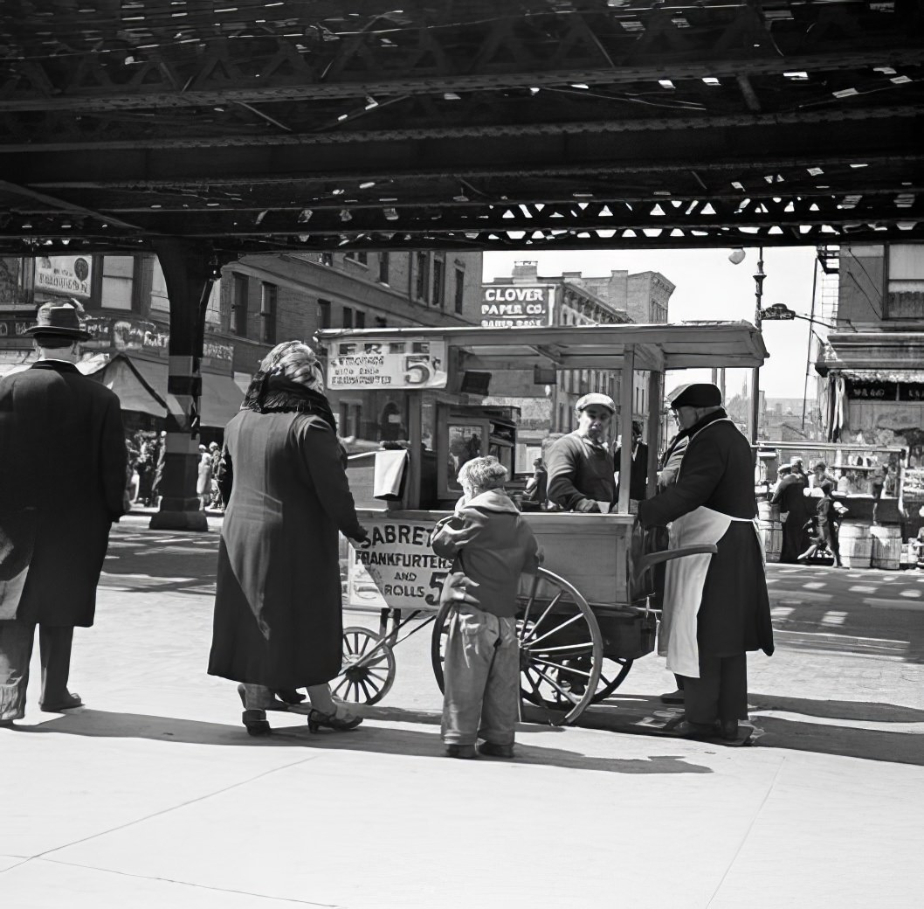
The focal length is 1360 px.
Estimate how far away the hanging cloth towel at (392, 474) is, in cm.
821.9
